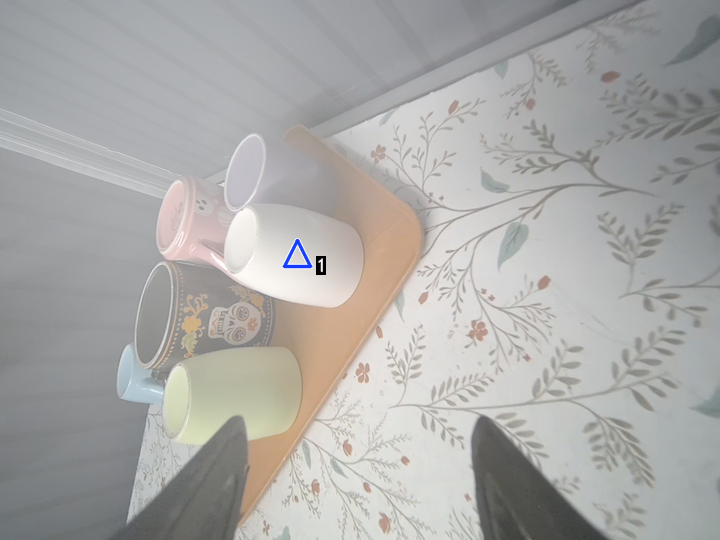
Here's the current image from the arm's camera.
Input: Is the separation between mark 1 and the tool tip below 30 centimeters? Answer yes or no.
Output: Yes
